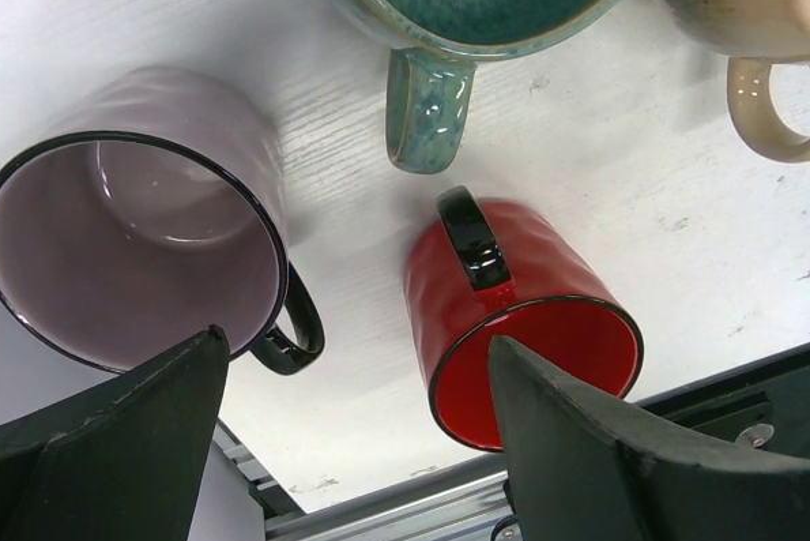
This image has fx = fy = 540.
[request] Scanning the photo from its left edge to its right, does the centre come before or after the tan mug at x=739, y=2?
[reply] Before
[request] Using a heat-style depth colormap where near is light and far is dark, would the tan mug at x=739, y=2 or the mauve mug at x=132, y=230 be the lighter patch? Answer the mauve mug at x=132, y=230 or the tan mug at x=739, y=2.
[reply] The tan mug
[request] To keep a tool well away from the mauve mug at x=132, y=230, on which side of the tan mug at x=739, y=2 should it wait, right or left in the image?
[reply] Right
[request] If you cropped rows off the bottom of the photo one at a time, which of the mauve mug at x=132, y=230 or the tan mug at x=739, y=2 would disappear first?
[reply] The mauve mug
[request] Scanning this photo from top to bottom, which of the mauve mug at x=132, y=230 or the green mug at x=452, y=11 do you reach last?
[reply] The mauve mug
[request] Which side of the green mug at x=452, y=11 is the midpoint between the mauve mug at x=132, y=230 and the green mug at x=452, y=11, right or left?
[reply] Left
